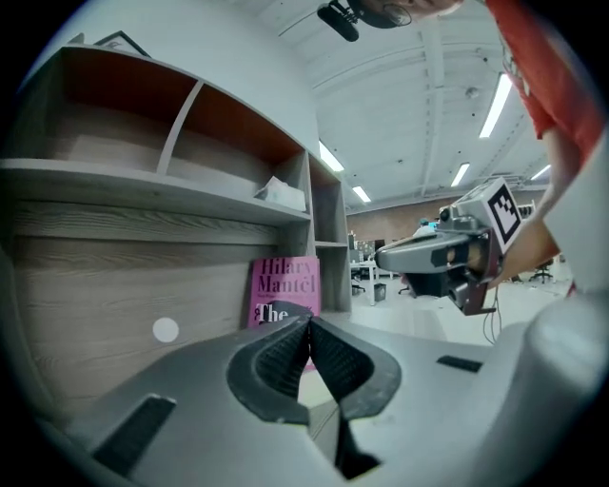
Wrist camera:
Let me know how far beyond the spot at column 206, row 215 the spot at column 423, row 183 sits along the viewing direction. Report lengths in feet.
9.6
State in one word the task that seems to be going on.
Grasping
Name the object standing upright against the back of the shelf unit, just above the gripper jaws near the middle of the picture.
A pink book
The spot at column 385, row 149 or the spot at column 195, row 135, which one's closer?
spot at column 195, row 135
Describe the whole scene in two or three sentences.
A gripper with dark jaws points toward a wooden shelf unit, where a pink book with Hilary Mantel's name on it stands upright. On the right, a person in a red top is beside a second gripper-like device that carries a black-and-white square marker. Behind them is a bright office-like room with white desks, chairs and long ceiling lights.
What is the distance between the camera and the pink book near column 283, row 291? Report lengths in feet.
1.0
